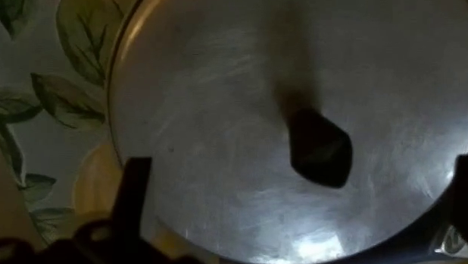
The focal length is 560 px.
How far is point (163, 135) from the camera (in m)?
0.224
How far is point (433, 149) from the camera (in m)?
0.232
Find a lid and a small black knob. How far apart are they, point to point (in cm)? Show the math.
Lid: at (304, 14), depth ≈ 20.4 cm
Small black knob: at (321, 146), depth ≈ 19.2 cm
Offset in the image plane ≈ 4.8 cm
Depth offset = 20.4 − 19.2 = 1.2 cm
Straight-line distance = √(offset in the image plane² + depth offset²) = √(4.8² + 1.2²) = 4.9 cm
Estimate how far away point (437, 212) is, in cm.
30.2
